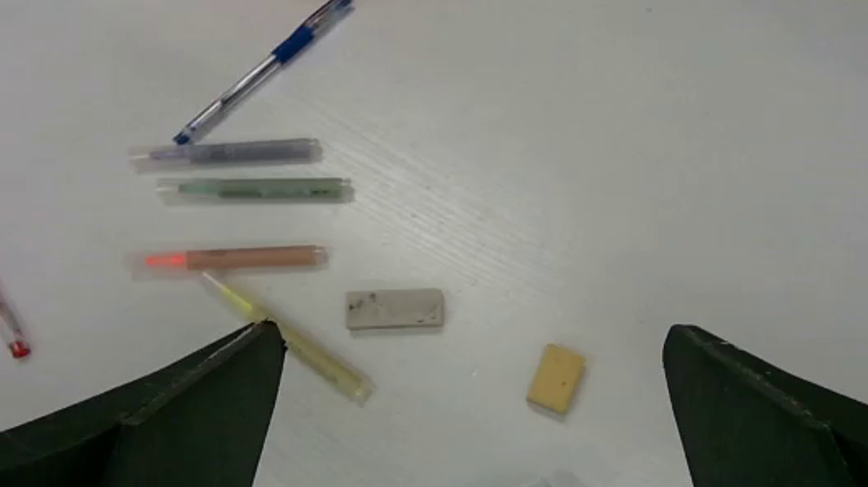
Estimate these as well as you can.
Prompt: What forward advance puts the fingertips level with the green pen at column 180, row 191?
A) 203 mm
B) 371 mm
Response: A

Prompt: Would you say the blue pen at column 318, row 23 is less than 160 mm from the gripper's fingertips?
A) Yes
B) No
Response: B

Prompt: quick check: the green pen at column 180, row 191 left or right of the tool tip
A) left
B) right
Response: A

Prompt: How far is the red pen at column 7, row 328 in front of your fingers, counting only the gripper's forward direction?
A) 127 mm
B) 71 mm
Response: A

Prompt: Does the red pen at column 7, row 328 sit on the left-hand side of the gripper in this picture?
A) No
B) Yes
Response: B

